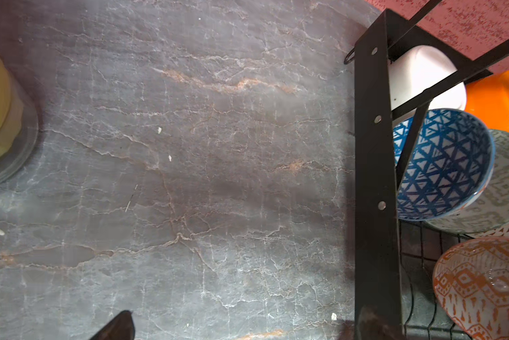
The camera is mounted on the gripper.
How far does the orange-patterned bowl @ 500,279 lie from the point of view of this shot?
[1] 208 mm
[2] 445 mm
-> [1]
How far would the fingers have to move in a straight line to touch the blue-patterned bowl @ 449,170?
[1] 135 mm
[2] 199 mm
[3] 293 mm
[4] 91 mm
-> [3]
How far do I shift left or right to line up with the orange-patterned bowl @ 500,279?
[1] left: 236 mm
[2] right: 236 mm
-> [2]
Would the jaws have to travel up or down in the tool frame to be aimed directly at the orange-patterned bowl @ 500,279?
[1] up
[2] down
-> [2]
